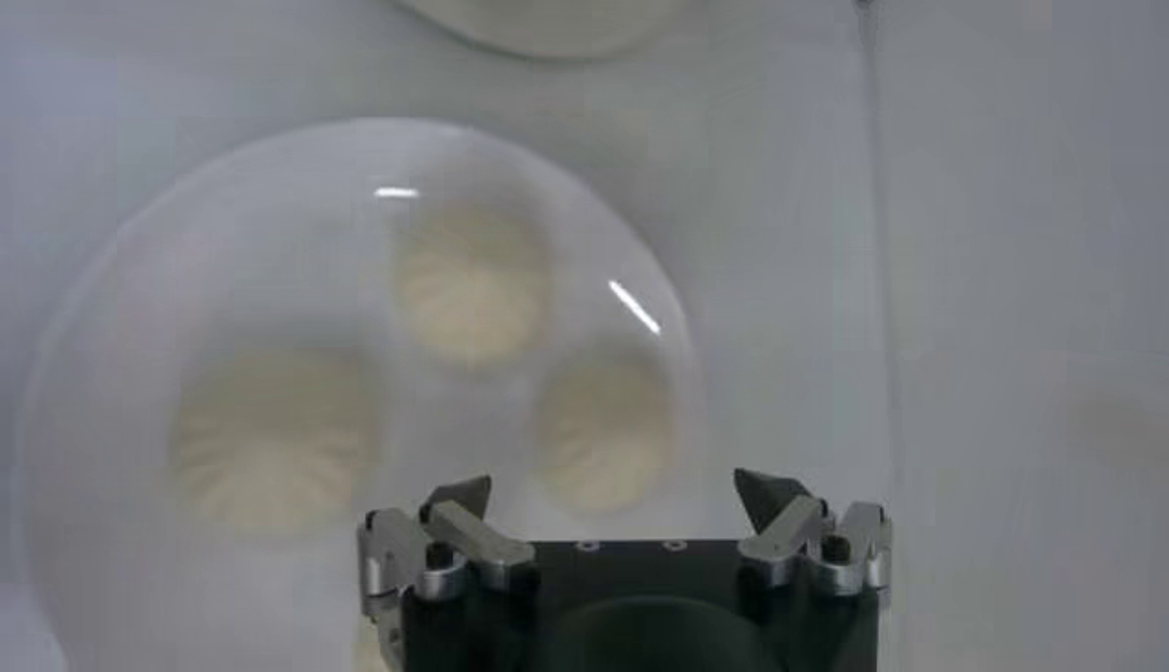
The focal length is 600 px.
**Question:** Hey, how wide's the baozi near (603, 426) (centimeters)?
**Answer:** 8.1 cm.

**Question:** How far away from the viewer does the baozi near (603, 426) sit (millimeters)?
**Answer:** 342 mm.

